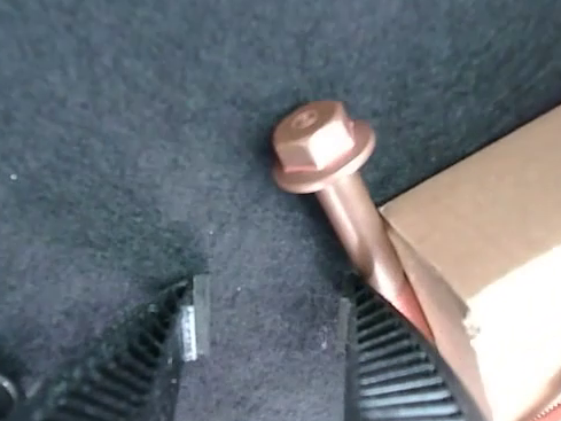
How far does the point at column 187, row 224 lie from the point of view of this shot (m)? -> 0.127
What's the 3D distance the point at column 360, row 99 to the point at column 187, row 224 (m)? -> 0.051
i need the depth for the point at column 500, row 90
(in m) -> 0.137
How much distance separates the camera from the point at column 360, row 99 (m)? -> 0.127
quick q: the point at column 418, row 154 farther from cam than the point at column 193, row 96? -> yes
